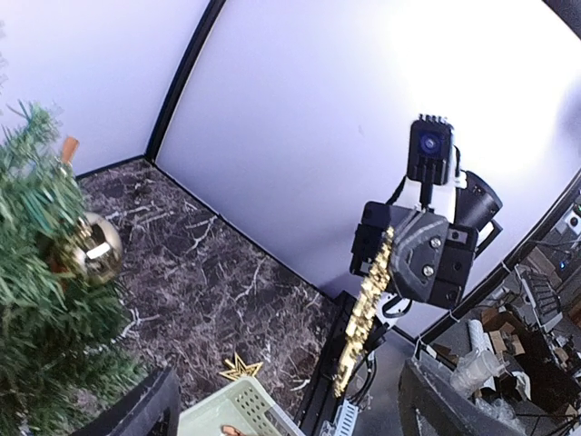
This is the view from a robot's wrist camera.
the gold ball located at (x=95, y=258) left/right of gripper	Left.
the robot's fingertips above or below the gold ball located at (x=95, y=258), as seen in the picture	Below.
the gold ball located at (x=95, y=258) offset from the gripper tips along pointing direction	0.076m.
